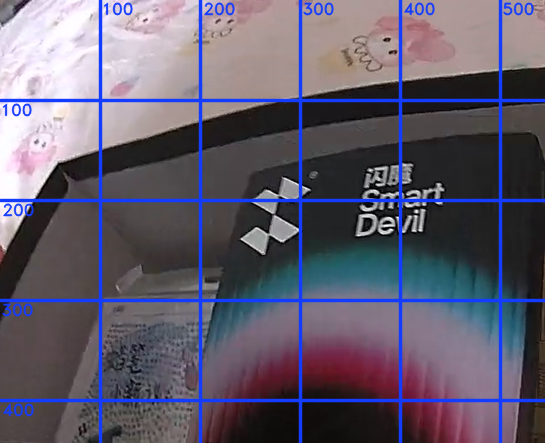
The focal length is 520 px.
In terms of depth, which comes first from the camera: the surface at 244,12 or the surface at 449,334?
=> the surface at 449,334
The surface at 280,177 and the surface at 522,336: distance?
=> about 9.6 cm
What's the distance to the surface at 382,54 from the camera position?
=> about 36.9 cm
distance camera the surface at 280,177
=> about 17.4 cm
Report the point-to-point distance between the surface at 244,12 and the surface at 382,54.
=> about 19.2 cm
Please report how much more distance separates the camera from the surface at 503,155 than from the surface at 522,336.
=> about 2.5 cm
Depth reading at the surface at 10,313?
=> about 24.2 cm
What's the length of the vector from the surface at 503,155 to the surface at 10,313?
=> about 23.3 cm
